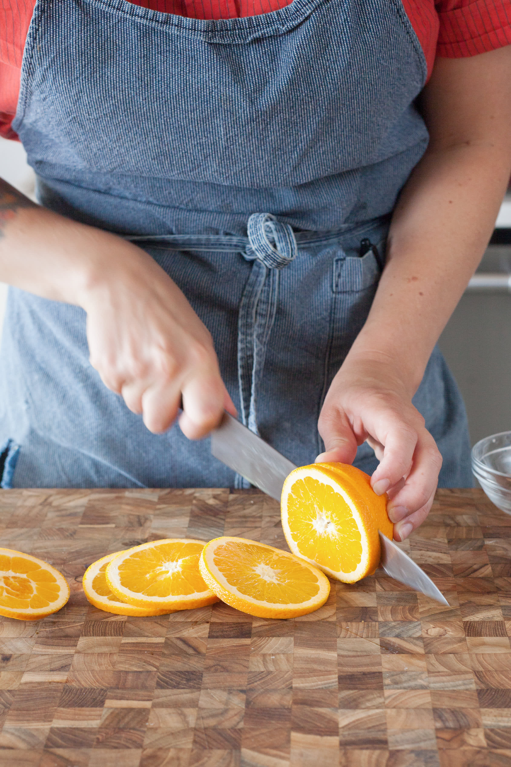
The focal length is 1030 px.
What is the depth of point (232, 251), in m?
0.740
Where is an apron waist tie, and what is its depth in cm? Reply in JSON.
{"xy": [260, 307], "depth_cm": 74.6}
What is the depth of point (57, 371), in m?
0.786
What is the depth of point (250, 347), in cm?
75.0
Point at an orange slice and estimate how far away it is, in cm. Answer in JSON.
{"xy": [262, 579], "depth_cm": 63.2}
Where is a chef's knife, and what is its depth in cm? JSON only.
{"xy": [271, 484], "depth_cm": 69.3}
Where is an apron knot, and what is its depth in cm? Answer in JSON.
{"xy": [270, 241], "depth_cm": 71.5}
